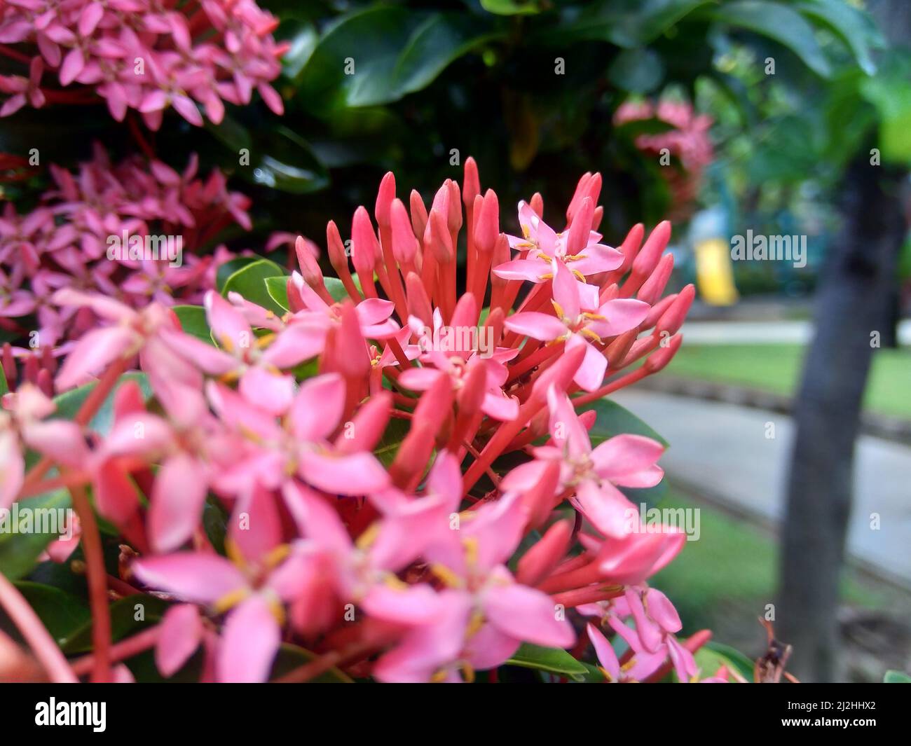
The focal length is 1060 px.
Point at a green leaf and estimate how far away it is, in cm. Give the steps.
Location: (383, 57)
Edges: (298, 84), (488, 24)
Apparent span = sqrt((488 - 298)^2 + (84 - 24)^2) = 199 px
Real span ≈ 7.7 cm
Depth = focal length * real span / apparent span = 1060 * 7.7 / 199 = 41.0 cm
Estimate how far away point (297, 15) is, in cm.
43.5
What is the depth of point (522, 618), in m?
0.26
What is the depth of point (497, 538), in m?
0.26
